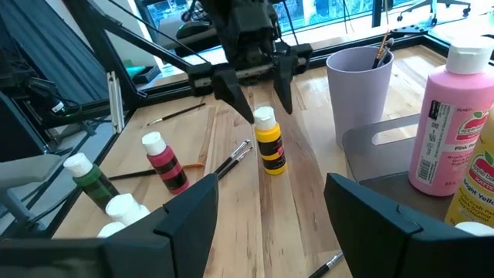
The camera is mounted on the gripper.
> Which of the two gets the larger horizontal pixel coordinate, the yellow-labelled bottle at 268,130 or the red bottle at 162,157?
the yellow-labelled bottle
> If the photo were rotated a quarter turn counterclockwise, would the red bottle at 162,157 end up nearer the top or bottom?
bottom
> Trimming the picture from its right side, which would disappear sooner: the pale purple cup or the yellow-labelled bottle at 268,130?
the pale purple cup
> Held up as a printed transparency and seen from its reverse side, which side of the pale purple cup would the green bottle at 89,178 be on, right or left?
right
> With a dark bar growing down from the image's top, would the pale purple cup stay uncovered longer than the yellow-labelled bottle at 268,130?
no
